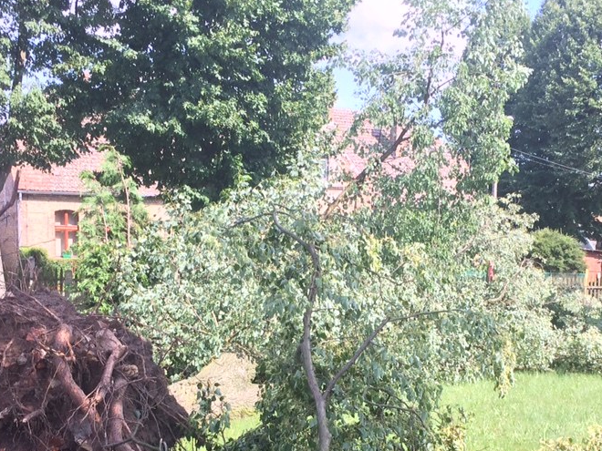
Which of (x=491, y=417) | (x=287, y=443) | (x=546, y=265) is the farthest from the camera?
(x=546, y=265)

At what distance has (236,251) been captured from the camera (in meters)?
3.61

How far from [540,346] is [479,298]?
349 centimetres

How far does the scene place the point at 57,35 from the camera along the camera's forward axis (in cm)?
1248

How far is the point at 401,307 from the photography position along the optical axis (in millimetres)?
4301

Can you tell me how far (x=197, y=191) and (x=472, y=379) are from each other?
7.56 m

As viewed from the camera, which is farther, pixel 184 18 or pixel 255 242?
pixel 184 18

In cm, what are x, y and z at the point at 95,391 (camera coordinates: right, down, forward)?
(-112, 91, 357)

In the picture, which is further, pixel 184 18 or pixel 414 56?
pixel 184 18

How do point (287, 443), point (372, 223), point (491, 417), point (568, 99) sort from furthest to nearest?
point (568, 99)
point (372, 223)
point (491, 417)
point (287, 443)

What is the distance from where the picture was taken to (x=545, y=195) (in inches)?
1125

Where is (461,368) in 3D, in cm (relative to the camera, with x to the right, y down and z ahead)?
(127, 114, 510)

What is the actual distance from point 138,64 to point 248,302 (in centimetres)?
894

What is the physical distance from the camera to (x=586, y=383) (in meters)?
8.71

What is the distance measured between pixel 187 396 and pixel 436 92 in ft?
16.8

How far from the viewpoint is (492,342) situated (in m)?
3.75

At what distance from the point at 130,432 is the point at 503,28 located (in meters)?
7.19

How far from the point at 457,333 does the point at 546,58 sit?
26.9m

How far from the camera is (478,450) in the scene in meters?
5.44

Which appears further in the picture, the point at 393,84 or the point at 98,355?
the point at 393,84

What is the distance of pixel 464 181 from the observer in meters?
8.74

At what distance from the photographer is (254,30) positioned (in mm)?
11975

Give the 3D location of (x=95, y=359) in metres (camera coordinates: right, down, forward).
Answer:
(-1.19, 0.78, 3.80)
